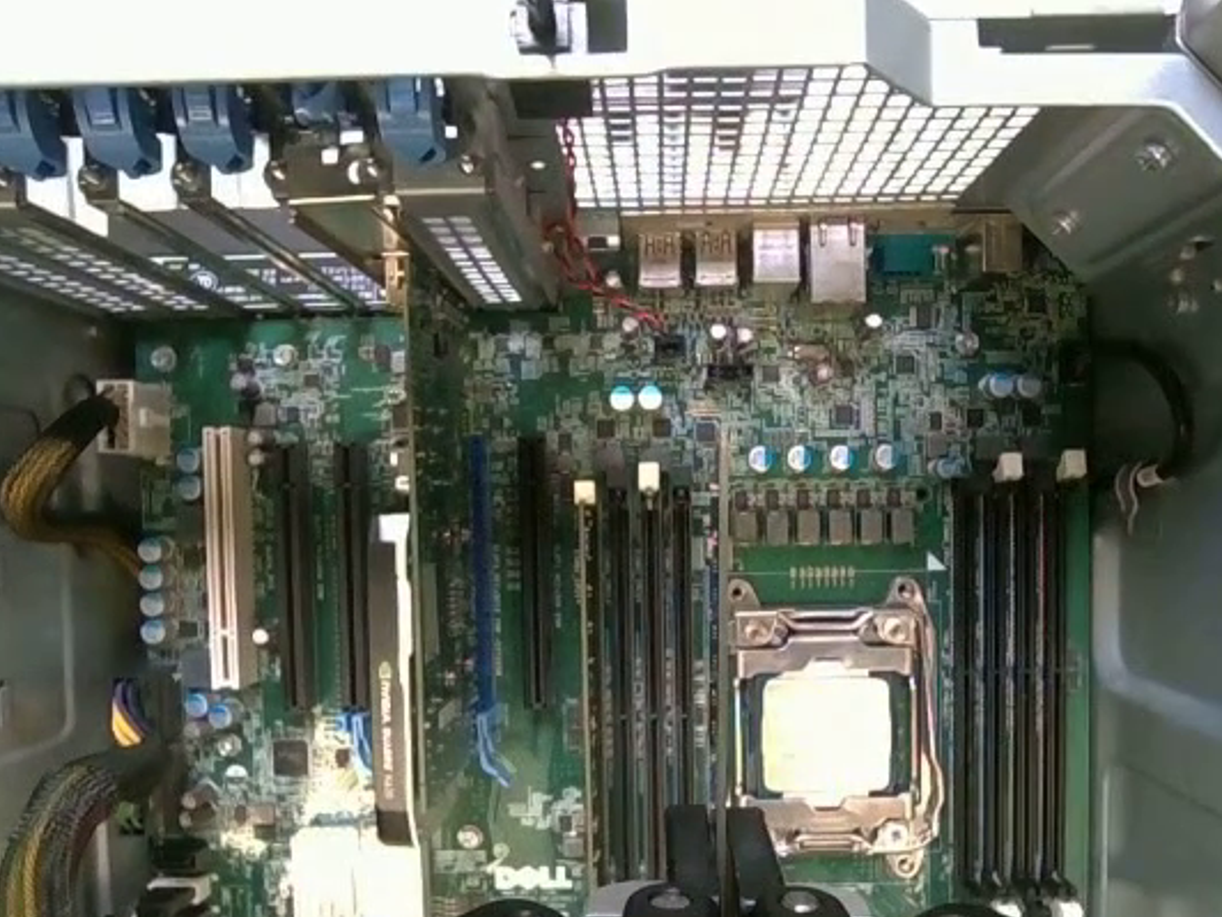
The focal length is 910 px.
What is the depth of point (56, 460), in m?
0.24
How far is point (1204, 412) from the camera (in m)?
0.24
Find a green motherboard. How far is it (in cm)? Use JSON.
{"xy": [522, 511], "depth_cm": 30.1}
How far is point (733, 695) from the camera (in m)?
0.30
